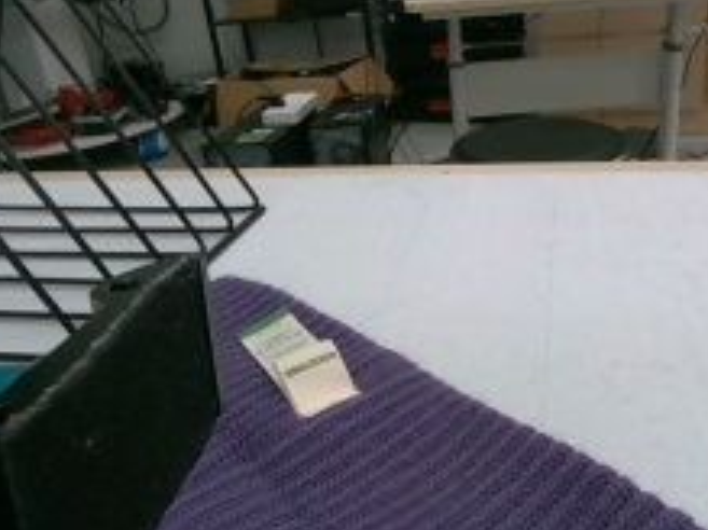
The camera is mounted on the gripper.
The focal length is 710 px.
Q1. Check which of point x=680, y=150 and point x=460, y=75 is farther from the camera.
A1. Point x=680, y=150

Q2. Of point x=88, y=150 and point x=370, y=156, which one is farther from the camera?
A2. Point x=88, y=150

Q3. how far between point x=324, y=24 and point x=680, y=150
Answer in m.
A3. Approx. 1.75 metres

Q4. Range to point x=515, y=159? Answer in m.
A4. Approx. 1.16 metres

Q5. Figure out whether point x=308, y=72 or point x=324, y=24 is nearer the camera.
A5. Point x=308, y=72

